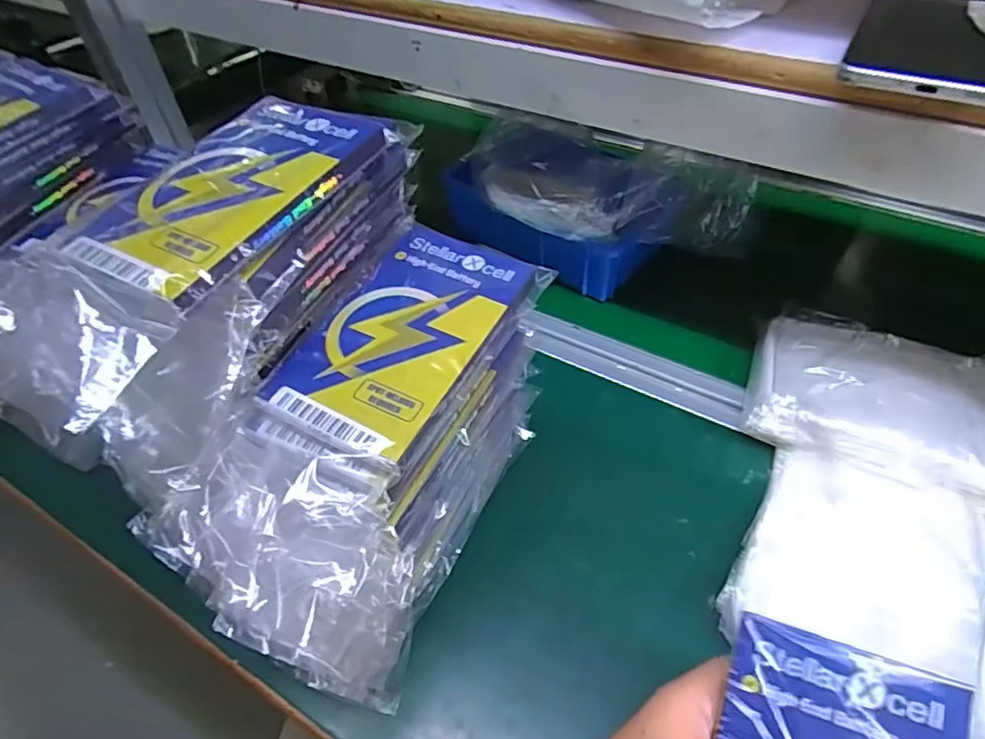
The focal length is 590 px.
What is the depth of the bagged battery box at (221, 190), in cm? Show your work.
Edges: (60, 249), (384, 126)
Physical span ≈ 15.7 cm
Span in the image = √((384 − 60)² + (249 − 126)²) = 347 px
Distance = focal length × physical span ÷ span in the image = 590 × 15.7 ÷ 347 = 26.7 cm
